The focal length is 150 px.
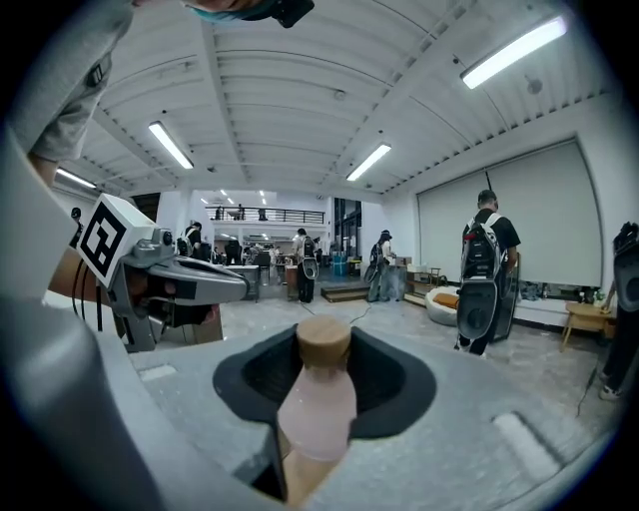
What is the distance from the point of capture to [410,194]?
3.576 m

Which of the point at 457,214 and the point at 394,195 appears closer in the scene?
the point at 457,214

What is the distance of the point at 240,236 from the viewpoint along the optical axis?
26.543 feet

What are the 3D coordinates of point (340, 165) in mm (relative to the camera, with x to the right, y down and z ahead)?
(408, -1897, 3036)

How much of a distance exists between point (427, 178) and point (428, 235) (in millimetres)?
1417

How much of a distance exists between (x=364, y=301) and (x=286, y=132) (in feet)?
12.637

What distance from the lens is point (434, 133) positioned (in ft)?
5.772

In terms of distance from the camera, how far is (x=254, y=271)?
3391 millimetres

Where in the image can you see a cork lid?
[325, 341]

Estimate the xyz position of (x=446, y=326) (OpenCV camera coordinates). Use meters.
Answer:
(1.952, 1.195, 1.806)

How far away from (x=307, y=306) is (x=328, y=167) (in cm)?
319.8

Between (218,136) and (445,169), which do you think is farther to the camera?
(445,169)

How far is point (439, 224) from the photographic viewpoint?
3033mm

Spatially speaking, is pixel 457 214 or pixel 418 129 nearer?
pixel 418 129

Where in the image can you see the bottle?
(317,404)

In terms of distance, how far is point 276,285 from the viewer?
12.453 feet

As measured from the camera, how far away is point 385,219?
15.250 feet

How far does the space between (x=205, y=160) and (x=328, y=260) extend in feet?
25.985

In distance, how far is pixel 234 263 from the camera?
418.4cm
